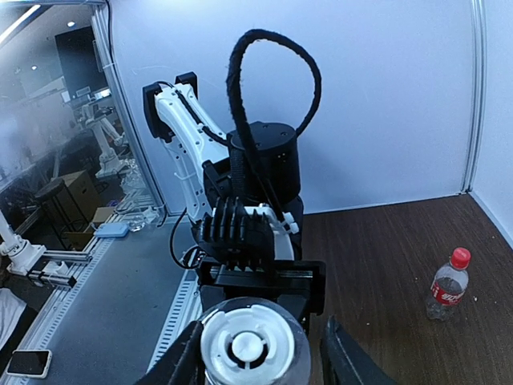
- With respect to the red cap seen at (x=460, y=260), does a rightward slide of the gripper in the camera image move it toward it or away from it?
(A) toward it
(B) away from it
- A
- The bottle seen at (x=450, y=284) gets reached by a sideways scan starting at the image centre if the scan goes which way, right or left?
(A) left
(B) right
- B
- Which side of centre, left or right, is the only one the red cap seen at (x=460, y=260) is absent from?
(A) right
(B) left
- B
